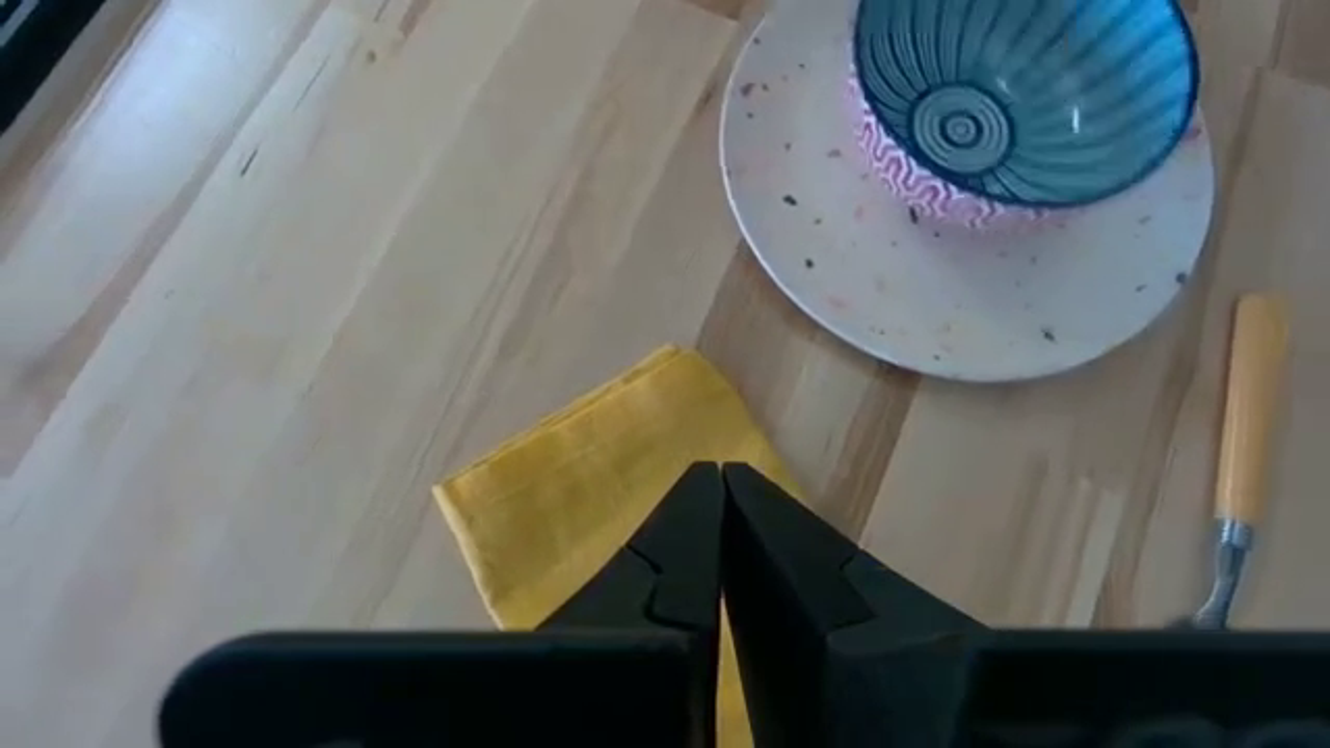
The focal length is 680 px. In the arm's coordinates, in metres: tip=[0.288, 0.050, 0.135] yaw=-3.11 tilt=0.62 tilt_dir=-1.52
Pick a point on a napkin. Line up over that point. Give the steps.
Napkin: pixel (562, 520)
Where the gripper would land: (704, 537)
Gap right in the picture: about -0.052 m
Gap up in the picture: about 0.006 m
Picture right, in the arm's axes = (cos(yaw), sin(yaw)) = (cos(-3.11), sin(-3.11)) = (-1.000, -0.032)
Picture up, in the arm's axes = (-sin(yaw), cos(yaw)) = (0.032, -1.000)
Move = gap right * picture right + gap up * picture up = -0.052 * (-1.000, -0.032) + 0.006 * (0.032, -1.000) = (0.052, -0.004) m
Goal = tip + move = (0.288, 0.050) + (0.052, -0.004) = (0.340, 0.046) m
Distance to move = sqrt(0.052^2 + (-0.004)^2) = 0.052 m
Already lined up (within 0.02 m)? 0.052 >= 0.02, so no
